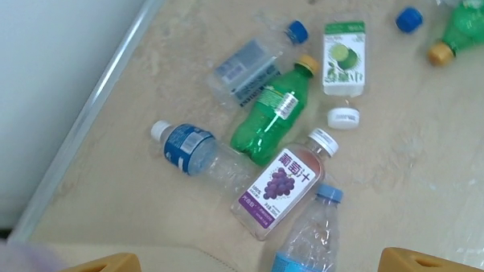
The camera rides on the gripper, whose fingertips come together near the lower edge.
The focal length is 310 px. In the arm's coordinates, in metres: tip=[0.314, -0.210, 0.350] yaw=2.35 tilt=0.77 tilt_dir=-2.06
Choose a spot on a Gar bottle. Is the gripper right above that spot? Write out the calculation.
Gar bottle: pixel (309, 268)
Where the gripper would land: (323, 243)
Offset right in the image ≈ -0.016 m
Offset up in the image ≈ -0.028 m
Image right, in the arm's axes = (cos(yaw), sin(yaw)) = (cos(2.35), sin(2.35)) = (-0.703, 0.711)
Image up, in the arm's axes = (-sin(yaw), cos(yaw)) = (-0.711, -0.703)
Move = offset right × image right + offset up × image up = -0.016 × (-0.703, 0.711) + (-0.028) × (-0.711, -0.703) = (0.031, 0.008) m
Goal = tip + move = (0.314, -0.210) + (0.031, 0.008) = (0.345, -0.202) m
Length of the move = √(0.031² + 0.008²) = 0.032 m
Lined up (within 0.02 m)? 0.032 ≥ 0.02, so no
